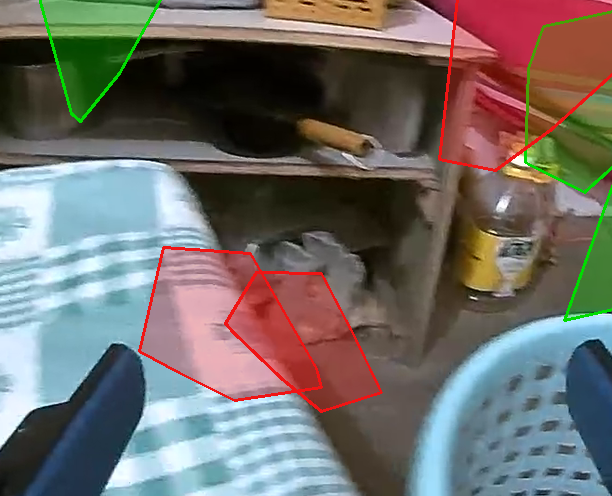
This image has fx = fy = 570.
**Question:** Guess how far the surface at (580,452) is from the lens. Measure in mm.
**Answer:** 335 mm

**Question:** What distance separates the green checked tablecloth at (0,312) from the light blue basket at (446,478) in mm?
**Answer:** 252 mm

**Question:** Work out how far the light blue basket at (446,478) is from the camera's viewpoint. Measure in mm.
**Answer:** 204 mm

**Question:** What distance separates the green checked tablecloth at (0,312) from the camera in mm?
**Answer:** 298 mm

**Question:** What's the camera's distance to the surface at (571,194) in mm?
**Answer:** 1381 mm

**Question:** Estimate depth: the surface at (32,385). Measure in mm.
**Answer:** 257 mm

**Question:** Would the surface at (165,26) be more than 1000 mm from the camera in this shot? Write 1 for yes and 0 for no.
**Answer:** 0

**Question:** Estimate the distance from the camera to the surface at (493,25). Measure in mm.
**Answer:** 1026 mm

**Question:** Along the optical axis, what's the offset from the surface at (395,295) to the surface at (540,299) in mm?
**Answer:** 155 mm

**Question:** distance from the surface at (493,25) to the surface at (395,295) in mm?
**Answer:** 560 mm

